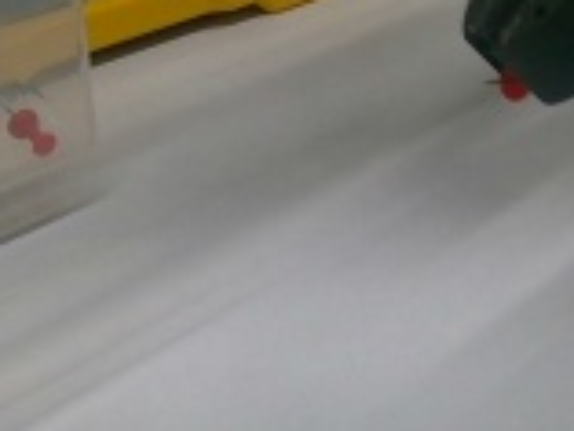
more remote of the red pin located at (x=31, y=129) and the surface at (x=466, y=133) ... The surface at (x=466, y=133).
how much farther the surface at (x=155, y=169) is than the surface at (x=49, y=85) ... 5.5 cm.
est. distance the surface at (x=531, y=1) to the red pin located at (x=31, y=129) ... 12.8 cm.
the surface at (x=27, y=388) vs the surface at (x=553, y=136) nearer camera ... The surface at (x=27, y=388).
camera range to the surface at (x=531, y=1) ... 17.2 cm.
measured depth of the surface at (x=451, y=345) ... 20.3 cm.
